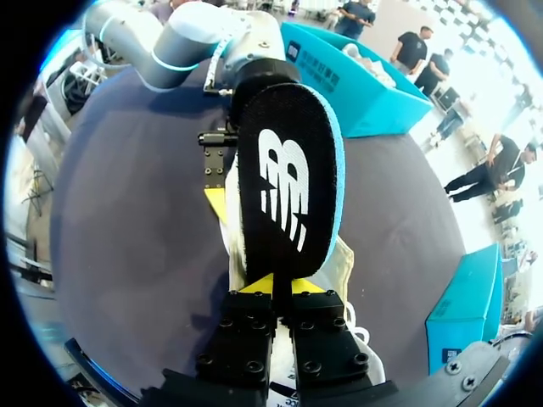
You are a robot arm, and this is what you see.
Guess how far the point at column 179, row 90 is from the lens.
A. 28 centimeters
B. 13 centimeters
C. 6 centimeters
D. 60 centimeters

A

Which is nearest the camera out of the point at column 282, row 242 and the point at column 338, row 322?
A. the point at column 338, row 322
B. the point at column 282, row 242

A

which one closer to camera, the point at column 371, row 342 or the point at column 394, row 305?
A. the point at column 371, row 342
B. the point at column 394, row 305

A

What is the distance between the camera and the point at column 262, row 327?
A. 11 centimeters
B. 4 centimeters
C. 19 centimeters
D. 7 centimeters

D

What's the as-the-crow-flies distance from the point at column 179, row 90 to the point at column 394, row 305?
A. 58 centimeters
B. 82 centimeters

A

